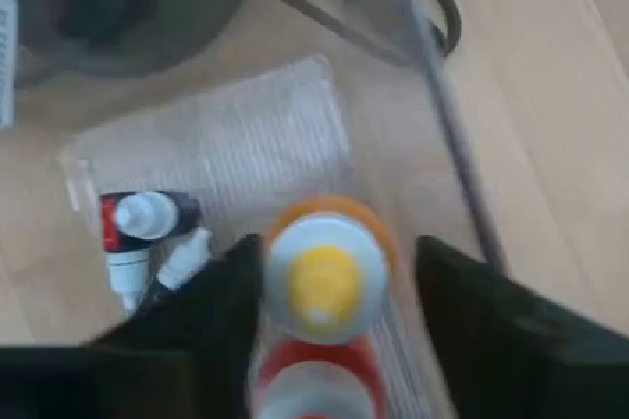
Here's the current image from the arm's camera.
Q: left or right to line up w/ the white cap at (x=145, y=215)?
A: left
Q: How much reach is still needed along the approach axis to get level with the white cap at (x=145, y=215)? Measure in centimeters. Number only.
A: 3.5
